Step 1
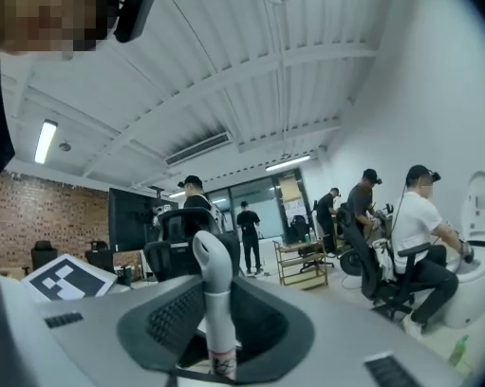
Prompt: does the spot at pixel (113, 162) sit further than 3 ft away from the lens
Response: Yes.

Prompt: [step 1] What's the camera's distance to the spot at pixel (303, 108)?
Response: 8.2 ft.

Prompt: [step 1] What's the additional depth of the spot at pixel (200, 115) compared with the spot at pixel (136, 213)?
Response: 2.5 ft.

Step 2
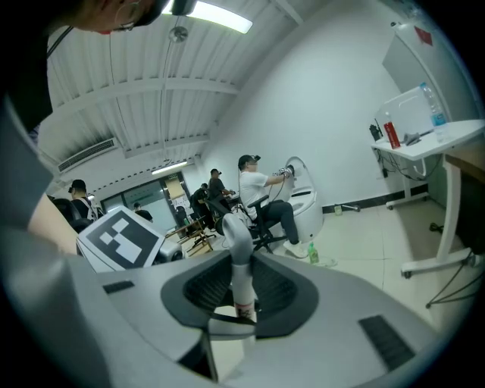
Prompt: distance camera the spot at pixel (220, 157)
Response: 10.7 ft.

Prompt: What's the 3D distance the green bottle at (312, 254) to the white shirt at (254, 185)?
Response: 2.9 ft.

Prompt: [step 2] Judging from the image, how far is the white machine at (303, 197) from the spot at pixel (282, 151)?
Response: 2.9 ft.

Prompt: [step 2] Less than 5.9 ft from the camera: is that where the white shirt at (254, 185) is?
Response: Yes.

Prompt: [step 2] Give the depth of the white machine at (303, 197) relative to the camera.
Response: 4.5 ft.

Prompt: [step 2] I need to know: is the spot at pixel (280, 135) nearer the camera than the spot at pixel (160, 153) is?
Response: Yes.

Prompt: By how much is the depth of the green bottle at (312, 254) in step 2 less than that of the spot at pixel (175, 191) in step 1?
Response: 12.0 ft.

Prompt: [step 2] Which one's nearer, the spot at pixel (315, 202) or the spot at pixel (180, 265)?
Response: The spot at pixel (180, 265).

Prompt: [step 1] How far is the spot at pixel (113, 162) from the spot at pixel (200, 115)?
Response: 7.4 ft.

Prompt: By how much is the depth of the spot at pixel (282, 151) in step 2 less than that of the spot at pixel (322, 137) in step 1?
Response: 6.2 ft.

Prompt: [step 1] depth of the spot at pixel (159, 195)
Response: 5.8 ft.

